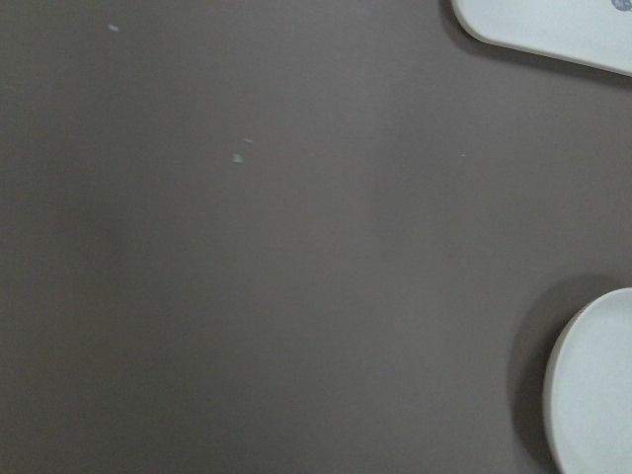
Need depth of the spot at (268, 42) from the camera.
A) 29.9 cm B) 17.0 cm
A
How far from the camera would you say the spot at (15, 64) is?
A) 17.3 cm B) 11.9 cm C) 25.0 cm
C
The spot at (85, 39) — depth?
A) 26.3 cm B) 73.7 cm C) 123.5 cm D) 44.0 cm
A
Depth estimate for the spot at (167, 41), please.
A) 46.2 cm B) 27.8 cm
B
Does the spot at (232, 204) lie beyond 10 cm of the camera?
A) Yes B) No
A
I need the actual distance from the spot at (227, 363) to the spot at (85, 39), not the on-screen one.
A) 20.5 cm B) 35.7 cm
A
camera to the spot at (18, 102) distance pls
A) 54.7 cm B) 24.9 cm C) 36.9 cm
B
